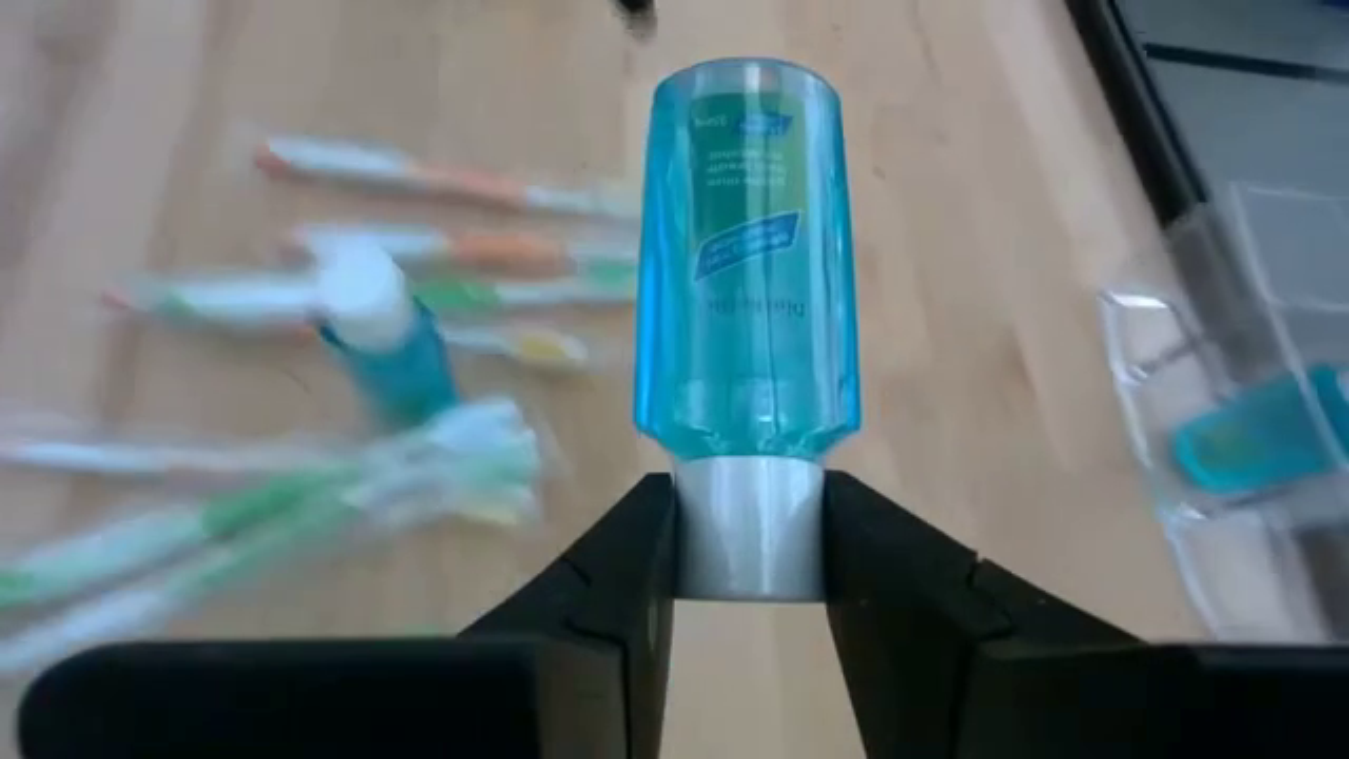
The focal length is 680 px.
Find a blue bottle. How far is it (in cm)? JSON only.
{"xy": [747, 397], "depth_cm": 9.8}
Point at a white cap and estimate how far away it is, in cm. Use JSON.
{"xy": [367, 308], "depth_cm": 18.0}
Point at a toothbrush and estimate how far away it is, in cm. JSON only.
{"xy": [424, 245], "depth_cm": 28.6}
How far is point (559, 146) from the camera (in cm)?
32.6
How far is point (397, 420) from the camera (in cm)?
25.0
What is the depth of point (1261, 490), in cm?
28.5
